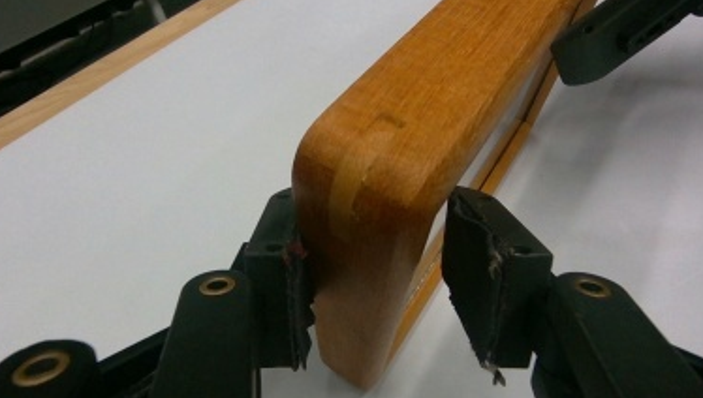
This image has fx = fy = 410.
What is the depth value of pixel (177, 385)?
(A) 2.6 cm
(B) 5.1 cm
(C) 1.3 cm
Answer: B
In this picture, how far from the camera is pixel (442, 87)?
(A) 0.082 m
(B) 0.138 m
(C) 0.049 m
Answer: A
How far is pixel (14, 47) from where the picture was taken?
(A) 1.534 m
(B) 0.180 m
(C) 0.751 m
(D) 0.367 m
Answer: A
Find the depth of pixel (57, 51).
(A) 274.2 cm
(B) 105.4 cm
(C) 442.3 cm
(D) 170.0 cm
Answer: D
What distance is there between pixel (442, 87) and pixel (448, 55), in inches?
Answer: 0.4 in
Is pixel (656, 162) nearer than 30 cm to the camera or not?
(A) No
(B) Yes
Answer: B
